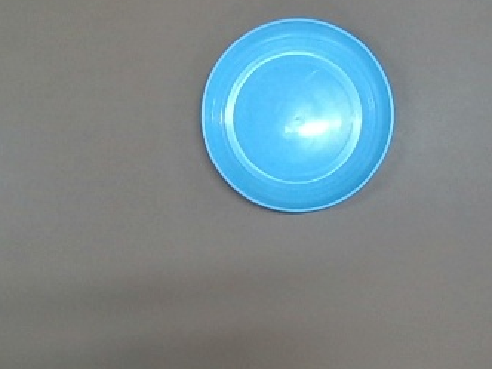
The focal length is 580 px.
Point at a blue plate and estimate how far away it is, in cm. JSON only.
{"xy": [297, 97], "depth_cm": 60.2}
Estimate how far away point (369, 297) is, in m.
0.619
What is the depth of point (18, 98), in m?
0.621
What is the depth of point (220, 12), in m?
0.609
